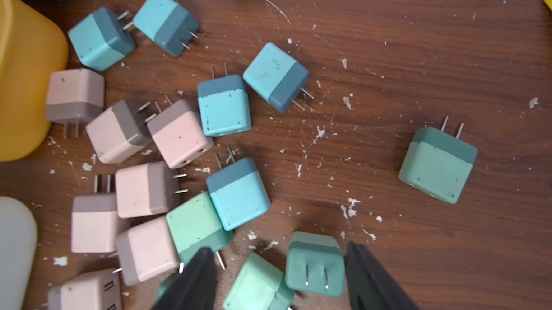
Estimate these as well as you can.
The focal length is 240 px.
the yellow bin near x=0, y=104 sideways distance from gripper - 23.5 cm to the left.
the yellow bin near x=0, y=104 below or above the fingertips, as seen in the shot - Above.
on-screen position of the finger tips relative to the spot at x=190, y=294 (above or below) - Above.
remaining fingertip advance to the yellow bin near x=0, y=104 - 12.6 cm.
